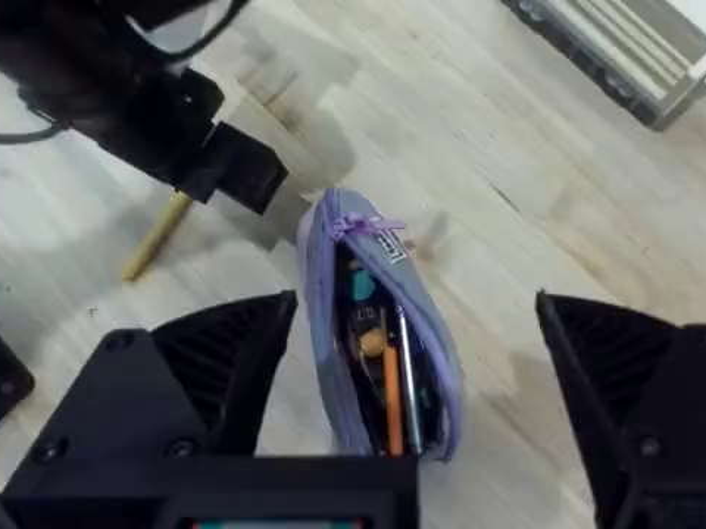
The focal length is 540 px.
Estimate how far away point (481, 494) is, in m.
0.416
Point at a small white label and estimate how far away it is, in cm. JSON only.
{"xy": [386, 237], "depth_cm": 40.2}
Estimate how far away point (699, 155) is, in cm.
47.5
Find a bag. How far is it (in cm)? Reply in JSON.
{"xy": [364, 287], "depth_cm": 41.5}
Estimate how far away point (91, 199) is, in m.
0.464
